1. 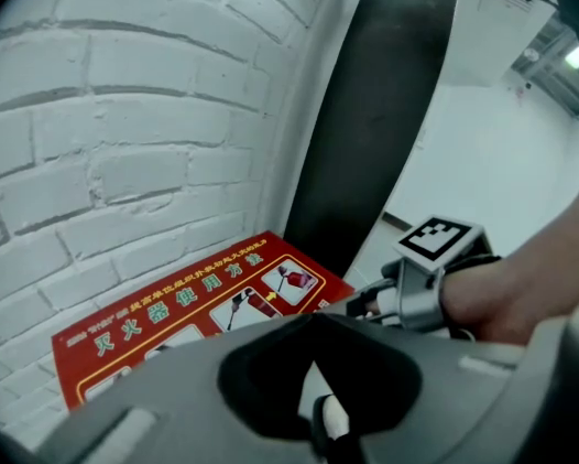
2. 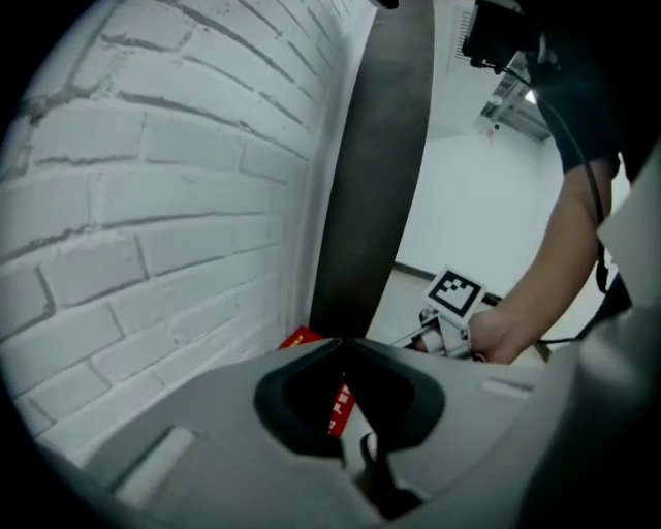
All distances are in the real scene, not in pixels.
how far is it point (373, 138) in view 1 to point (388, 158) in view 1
4.4 centimetres

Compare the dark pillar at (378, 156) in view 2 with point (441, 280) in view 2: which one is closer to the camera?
Point (441, 280) in view 2

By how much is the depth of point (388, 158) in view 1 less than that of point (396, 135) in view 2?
4.3 centimetres

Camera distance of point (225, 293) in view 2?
22.2 centimetres

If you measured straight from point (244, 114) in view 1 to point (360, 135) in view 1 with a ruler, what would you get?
20.0 centimetres

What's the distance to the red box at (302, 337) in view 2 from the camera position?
33.5 centimetres

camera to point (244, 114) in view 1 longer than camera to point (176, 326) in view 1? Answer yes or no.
Yes

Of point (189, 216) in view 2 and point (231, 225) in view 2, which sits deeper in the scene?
Point (231, 225) in view 2

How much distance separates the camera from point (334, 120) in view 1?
28.0 centimetres

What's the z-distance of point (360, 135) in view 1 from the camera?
26.0 centimetres

